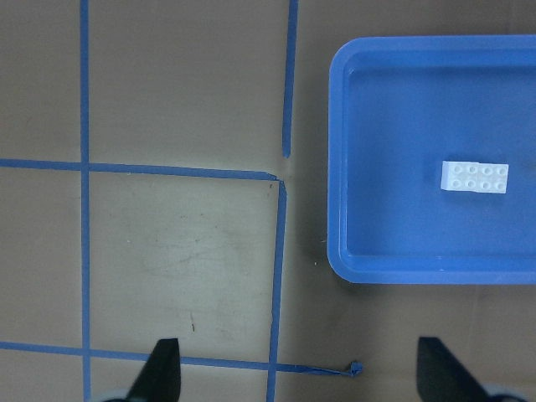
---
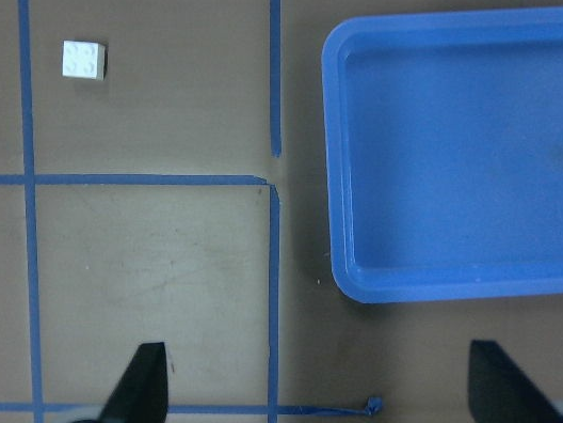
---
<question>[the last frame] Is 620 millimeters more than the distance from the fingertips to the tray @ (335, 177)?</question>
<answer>yes</answer>
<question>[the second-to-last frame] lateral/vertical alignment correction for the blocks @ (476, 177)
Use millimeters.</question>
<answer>right 214 millimeters, up 57 millimeters</answer>
